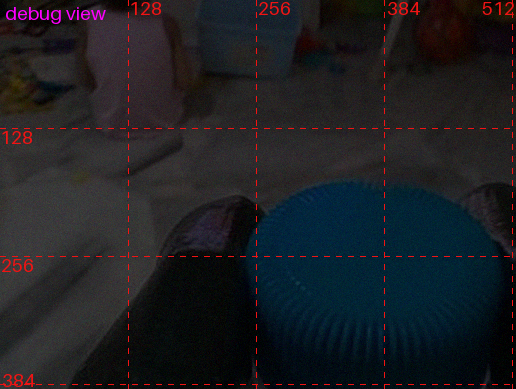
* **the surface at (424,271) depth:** 7 cm
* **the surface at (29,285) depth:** 129 cm
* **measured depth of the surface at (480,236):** 8 cm
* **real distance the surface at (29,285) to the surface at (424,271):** 130 cm
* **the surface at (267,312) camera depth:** 7 cm
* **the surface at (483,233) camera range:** 8 cm
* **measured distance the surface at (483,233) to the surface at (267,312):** 3 cm
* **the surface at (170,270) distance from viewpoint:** 8 cm
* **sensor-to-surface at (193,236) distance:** 9 cm
